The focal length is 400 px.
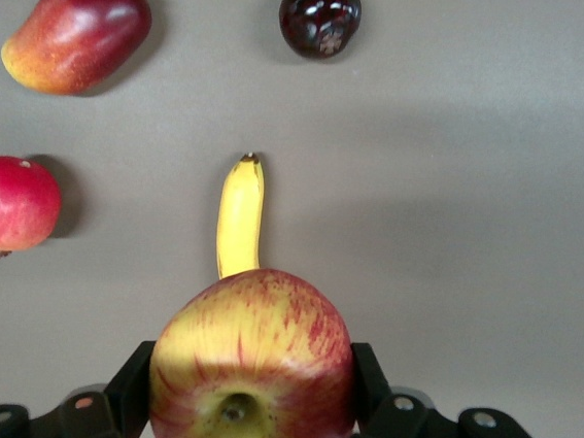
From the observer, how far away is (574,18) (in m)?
0.331

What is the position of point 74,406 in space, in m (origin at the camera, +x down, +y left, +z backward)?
(0.051, 0.059, -0.106)

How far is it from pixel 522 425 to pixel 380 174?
32.1 cm

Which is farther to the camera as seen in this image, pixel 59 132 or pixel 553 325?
pixel 553 325

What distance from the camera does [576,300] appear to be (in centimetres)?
39.7

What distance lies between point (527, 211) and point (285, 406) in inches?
13.53

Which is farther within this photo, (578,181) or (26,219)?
(578,181)

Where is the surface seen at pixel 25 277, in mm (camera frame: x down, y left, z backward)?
(59, 267, -388)

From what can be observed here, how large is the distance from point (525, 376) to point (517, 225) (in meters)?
0.168

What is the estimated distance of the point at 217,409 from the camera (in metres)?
0.121

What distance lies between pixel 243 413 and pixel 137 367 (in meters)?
0.039

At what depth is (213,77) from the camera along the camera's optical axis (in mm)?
340

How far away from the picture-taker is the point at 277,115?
350 mm

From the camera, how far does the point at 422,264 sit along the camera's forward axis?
38.7 centimetres

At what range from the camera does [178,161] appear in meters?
0.359

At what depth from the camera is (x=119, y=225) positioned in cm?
37.4

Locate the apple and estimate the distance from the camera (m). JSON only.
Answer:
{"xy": [253, 364], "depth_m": 0.115}

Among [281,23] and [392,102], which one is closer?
[281,23]
